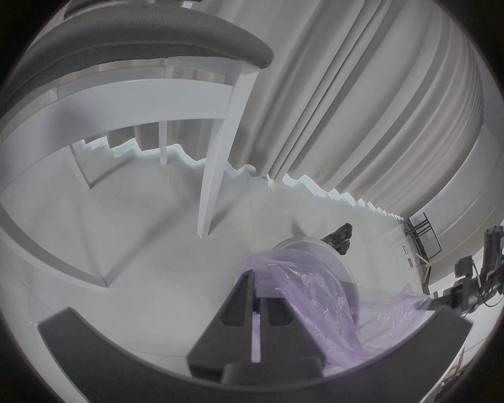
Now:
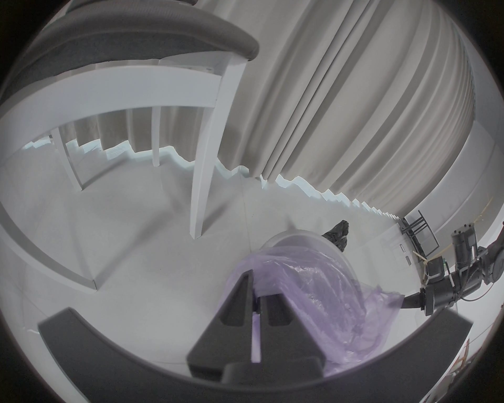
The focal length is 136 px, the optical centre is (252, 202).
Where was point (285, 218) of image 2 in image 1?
[290, 217]
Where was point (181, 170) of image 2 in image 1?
[188, 169]
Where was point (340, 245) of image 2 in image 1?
[342, 248]
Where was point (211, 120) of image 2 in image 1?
[222, 130]
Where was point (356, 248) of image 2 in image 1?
[359, 247]
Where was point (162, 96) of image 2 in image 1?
[173, 110]
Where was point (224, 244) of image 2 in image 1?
[230, 243]
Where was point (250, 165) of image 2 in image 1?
[257, 164]
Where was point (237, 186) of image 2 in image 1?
[243, 185]
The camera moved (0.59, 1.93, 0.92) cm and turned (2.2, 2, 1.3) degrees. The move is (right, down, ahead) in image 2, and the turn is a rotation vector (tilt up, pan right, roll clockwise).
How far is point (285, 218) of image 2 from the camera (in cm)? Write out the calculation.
Same point in image 1: (290, 217)
Lens distortion: small
Without the rotation = (290, 217) rotated by (-2.2, -2, -1.3) degrees = (285, 221)
Disparity in y = 221 - 218 = 3 px, too small to triangulate
Depth ≈ 59.5 cm
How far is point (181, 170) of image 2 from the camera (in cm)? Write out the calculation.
Same point in image 1: (188, 169)
Lens distortion: too large to triangulate
Depth ≈ 54.1 cm
